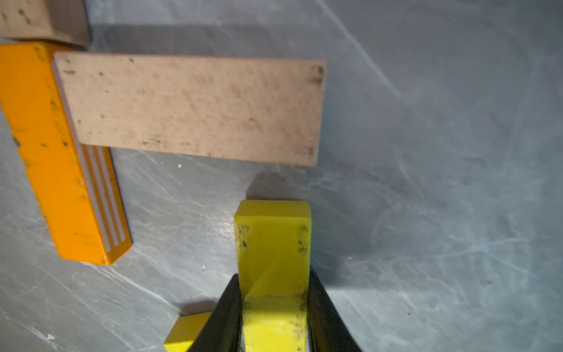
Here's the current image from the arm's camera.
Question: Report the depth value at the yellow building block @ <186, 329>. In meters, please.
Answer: Somewhere near 0.108 m.

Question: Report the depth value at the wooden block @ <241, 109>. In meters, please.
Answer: Somewhere near 0.062 m.

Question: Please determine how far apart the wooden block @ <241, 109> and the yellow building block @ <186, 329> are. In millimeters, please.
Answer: Approximately 115 mm.

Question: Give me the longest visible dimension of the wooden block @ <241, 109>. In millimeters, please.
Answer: Looks like 88 mm.

